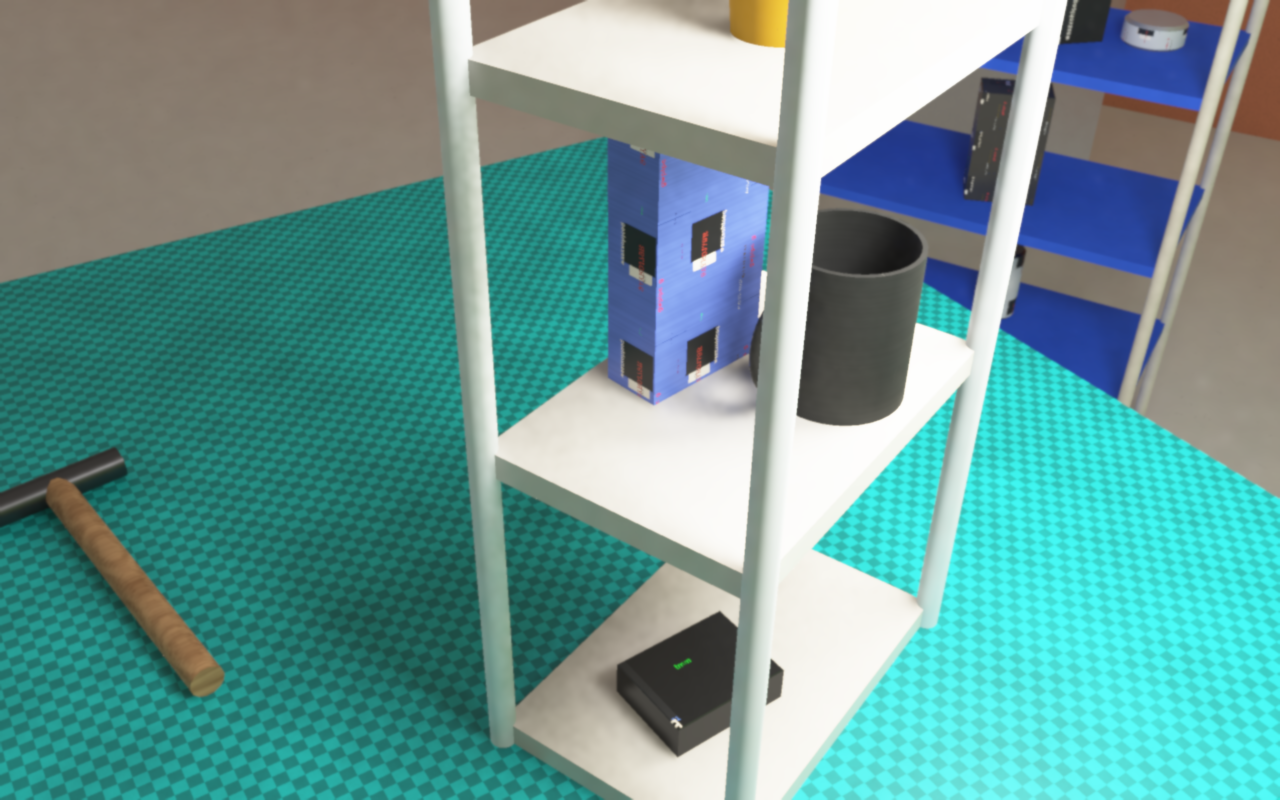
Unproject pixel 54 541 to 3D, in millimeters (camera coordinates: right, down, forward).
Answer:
(-470, 113, 1001)

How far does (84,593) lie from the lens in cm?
95.3

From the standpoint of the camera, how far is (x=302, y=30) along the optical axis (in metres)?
4.00

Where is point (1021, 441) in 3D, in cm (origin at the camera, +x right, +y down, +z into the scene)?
(34.5, 3.7, 112.7)

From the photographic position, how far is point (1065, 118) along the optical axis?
110.82 inches

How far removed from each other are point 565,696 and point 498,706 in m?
0.06

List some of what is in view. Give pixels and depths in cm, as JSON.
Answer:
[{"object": "box", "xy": [679, 270], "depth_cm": 70.1}, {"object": "hammer", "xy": [114, 559], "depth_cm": 94.7}]

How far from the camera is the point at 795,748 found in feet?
2.69

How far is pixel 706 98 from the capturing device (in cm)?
53.4

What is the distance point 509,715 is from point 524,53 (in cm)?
44.4

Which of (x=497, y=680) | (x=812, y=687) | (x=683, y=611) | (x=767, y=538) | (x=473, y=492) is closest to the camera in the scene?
(x=767, y=538)

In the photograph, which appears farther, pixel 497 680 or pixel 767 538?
pixel 497 680

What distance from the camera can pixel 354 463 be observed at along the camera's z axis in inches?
42.86

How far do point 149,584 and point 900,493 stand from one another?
60.5 centimetres

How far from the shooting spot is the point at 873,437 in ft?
2.35

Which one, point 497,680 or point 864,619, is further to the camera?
point 864,619

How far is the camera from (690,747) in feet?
2.67

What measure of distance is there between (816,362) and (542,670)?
332 mm
